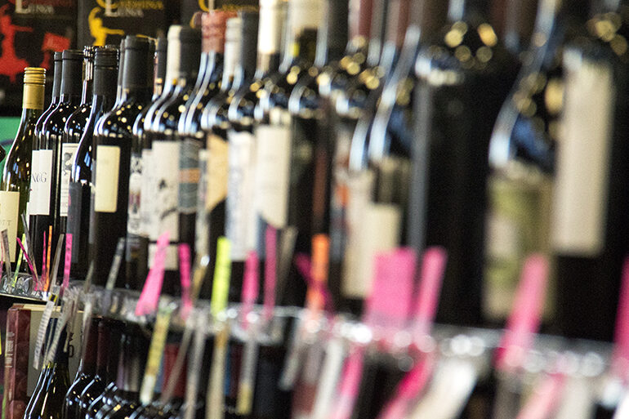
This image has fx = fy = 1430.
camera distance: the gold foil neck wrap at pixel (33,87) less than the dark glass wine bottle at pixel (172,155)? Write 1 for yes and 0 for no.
0
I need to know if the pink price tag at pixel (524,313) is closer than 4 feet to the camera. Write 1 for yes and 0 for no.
1
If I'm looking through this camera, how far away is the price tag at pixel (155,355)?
4.4 feet
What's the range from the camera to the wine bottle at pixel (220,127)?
4.5 feet
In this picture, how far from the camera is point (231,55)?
4.7 feet
